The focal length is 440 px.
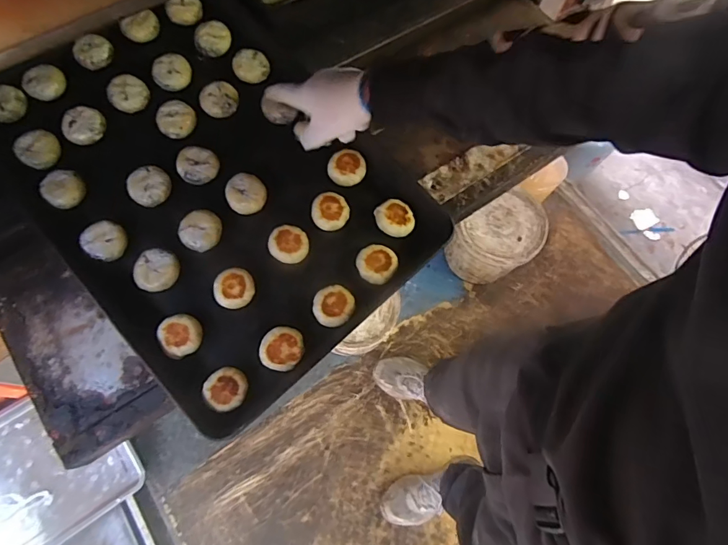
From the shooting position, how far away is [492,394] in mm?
605

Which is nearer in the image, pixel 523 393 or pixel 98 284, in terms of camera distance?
pixel 523 393

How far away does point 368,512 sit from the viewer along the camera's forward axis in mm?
1198

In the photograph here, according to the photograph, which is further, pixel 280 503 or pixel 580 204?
pixel 580 204

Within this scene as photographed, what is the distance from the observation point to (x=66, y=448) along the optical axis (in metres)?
0.504

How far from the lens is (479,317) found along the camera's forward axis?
1385 millimetres

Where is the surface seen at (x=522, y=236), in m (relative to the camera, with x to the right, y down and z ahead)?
(0.436, -0.099, 1.238)

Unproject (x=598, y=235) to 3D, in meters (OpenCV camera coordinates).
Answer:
(0.787, -0.126, 1.524)

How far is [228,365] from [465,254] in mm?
889

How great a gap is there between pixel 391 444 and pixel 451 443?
0.550 ft

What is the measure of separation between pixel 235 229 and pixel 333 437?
856 millimetres

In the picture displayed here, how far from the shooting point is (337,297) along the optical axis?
55.1cm

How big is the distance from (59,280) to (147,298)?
12.9 cm

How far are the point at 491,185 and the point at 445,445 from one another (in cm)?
86.3

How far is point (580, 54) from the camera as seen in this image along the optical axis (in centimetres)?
36.7

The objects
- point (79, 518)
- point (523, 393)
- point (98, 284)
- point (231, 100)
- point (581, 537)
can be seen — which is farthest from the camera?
point (79, 518)

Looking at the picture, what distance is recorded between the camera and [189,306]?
21.35 inches

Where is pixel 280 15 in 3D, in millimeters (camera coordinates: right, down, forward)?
(-126, -386, 650)

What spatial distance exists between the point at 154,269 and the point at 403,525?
987 mm

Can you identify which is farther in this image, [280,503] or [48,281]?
[280,503]

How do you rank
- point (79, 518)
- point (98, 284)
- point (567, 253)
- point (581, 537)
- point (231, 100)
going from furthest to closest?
point (567, 253) → point (79, 518) → point (231, 100) → point (98, 284) → point (581, 537)

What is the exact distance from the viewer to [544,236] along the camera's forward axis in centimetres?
125.0

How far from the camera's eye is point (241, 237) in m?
0.576
